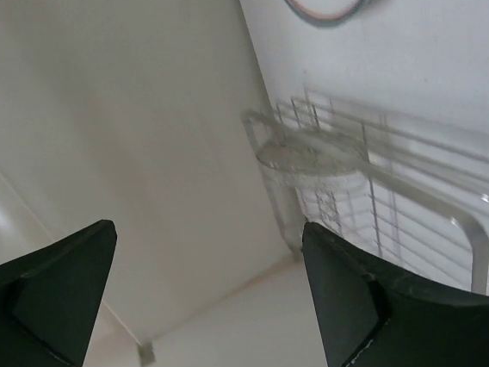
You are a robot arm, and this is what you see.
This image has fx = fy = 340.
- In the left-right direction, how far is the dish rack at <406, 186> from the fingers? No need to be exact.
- Roughly 6 inches to the right for the dish rack at <406, 186>.
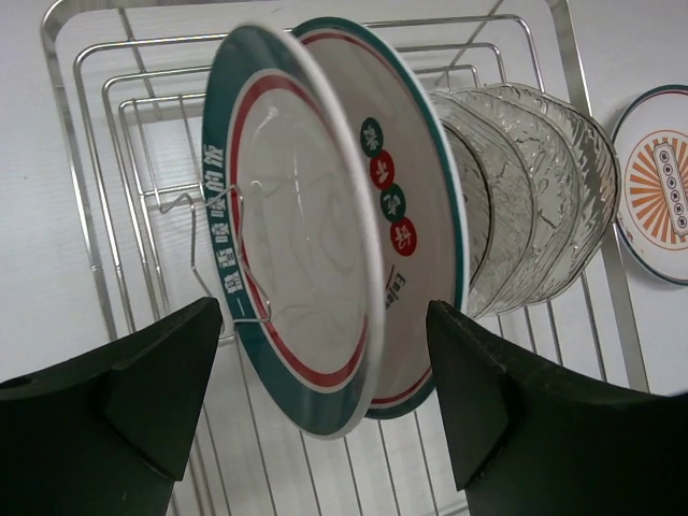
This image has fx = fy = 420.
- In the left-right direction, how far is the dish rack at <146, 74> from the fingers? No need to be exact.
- Roughly 5 inches to the left for the dish rack at <146, 74>.
